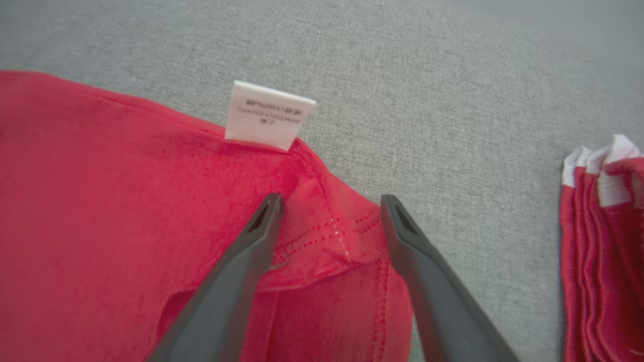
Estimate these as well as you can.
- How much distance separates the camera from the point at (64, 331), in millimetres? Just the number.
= 80
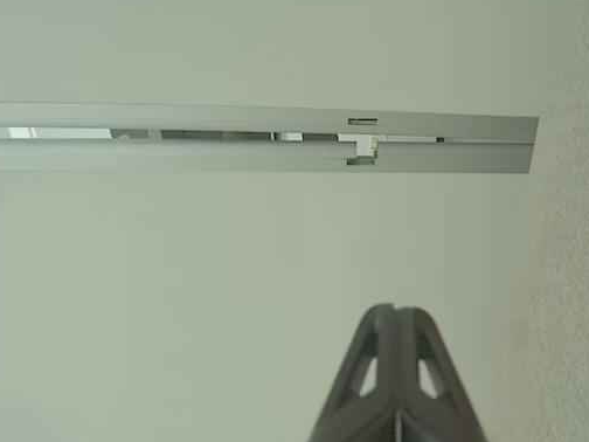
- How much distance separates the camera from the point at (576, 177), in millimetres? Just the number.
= 292
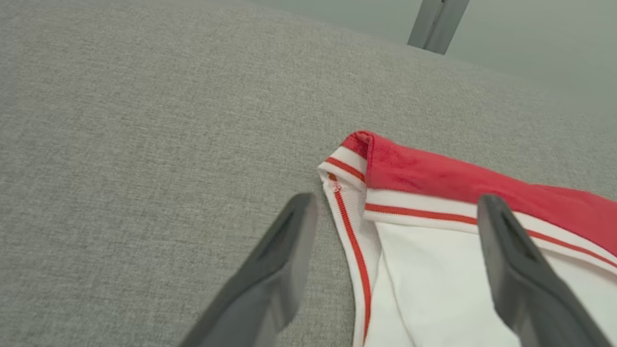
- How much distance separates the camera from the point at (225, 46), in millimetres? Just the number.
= 312
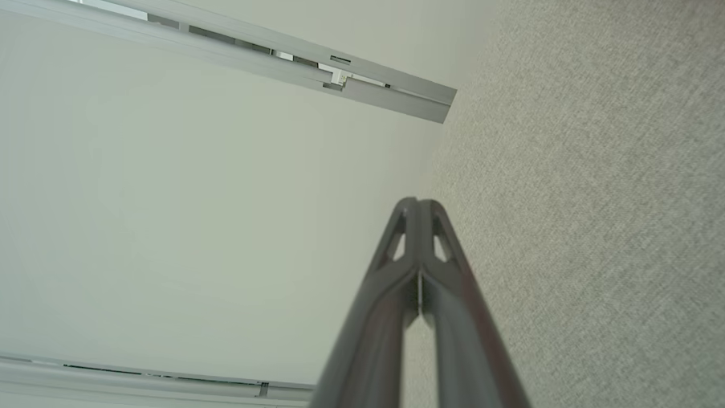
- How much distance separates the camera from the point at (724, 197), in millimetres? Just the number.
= 119
